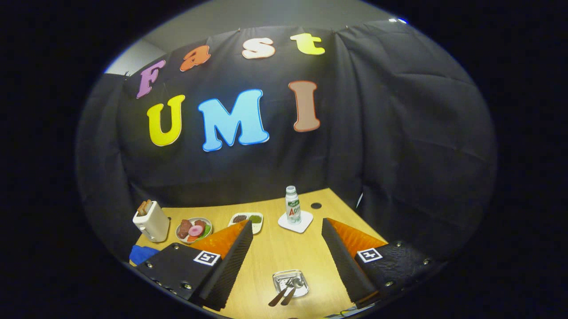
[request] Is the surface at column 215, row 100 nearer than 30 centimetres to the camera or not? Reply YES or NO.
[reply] NO
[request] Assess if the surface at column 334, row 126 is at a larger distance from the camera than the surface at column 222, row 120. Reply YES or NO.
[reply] YES
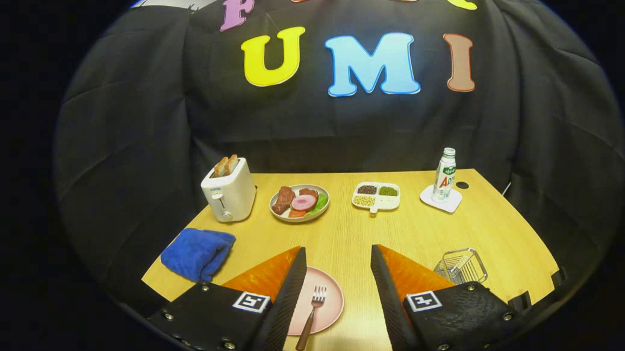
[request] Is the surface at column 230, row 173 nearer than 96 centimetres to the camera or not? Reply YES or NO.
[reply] YES
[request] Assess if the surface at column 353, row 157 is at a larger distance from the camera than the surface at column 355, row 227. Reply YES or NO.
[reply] YES
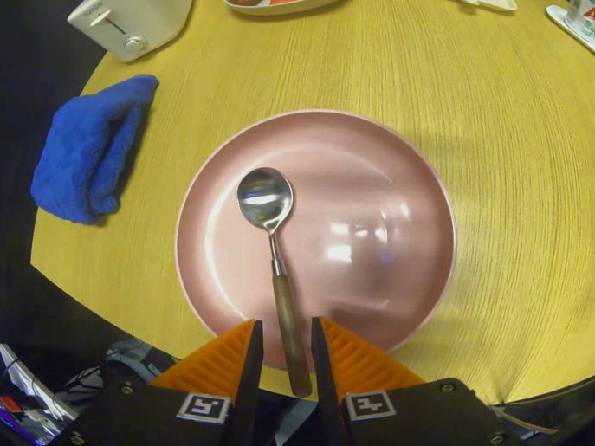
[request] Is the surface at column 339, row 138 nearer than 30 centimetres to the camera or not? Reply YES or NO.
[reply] YES
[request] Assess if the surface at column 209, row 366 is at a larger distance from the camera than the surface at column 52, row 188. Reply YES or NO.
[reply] NO
